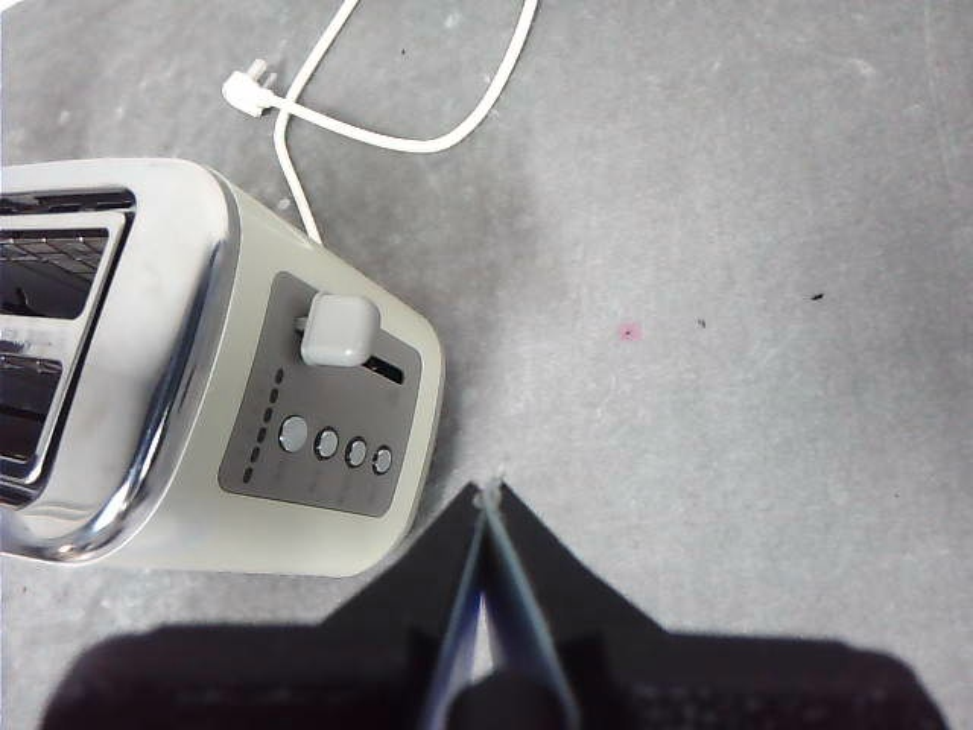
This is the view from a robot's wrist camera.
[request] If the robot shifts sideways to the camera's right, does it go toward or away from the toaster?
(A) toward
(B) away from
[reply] B
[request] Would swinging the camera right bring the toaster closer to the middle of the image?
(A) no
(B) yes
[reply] A
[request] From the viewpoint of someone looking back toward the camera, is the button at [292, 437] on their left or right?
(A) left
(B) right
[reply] B
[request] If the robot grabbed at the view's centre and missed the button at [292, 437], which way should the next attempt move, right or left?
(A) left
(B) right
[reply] A
